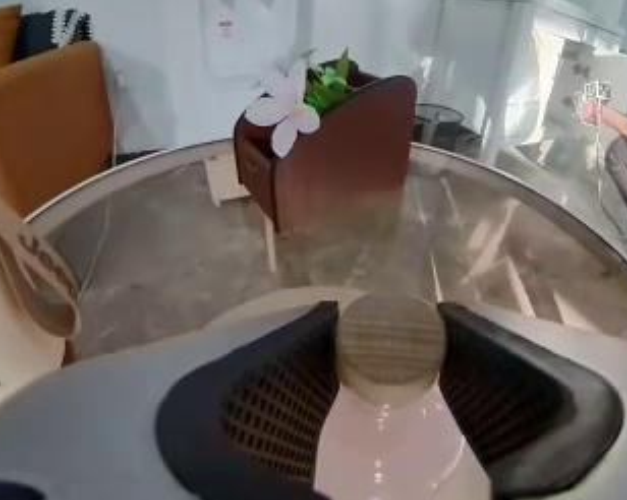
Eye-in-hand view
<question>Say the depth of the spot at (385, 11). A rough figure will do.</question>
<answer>0.97 m</answer>
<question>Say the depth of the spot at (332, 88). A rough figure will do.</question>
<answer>0.23 m</answer>
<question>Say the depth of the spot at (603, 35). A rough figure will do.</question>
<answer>0.77 m</answer>
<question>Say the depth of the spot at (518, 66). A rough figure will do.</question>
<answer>0.80 m</answer>
